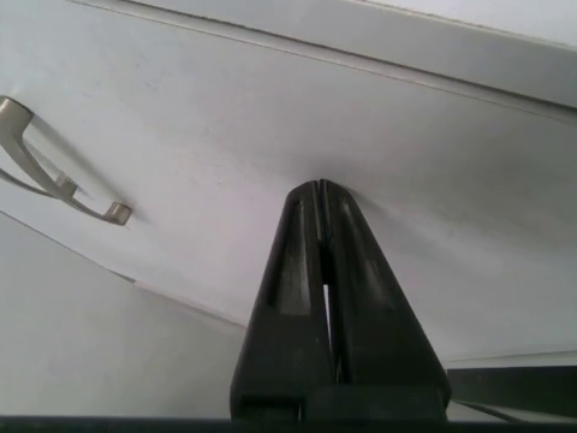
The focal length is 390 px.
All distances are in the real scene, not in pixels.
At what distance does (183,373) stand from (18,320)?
429 mm

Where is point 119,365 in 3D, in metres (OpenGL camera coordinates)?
(-0.389, -0.341, -0.899)

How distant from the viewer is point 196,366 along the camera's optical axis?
88.5cm

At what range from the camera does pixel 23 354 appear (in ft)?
3.02

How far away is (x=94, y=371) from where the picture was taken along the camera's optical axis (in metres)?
0.90

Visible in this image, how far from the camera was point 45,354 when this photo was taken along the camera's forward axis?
916 millimetres

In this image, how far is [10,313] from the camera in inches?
37.30

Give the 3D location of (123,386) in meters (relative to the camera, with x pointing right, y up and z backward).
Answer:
(-0.376, -0.385, -0.886)

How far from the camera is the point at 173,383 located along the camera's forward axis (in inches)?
34.65

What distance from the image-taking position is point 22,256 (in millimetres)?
989

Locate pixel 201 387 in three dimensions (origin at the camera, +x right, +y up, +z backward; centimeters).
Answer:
(-19.6, -38.1, -87.4)

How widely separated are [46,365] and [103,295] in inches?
7.89

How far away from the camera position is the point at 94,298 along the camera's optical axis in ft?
3.09

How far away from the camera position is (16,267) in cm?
98.2

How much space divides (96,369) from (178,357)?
7.62 inches
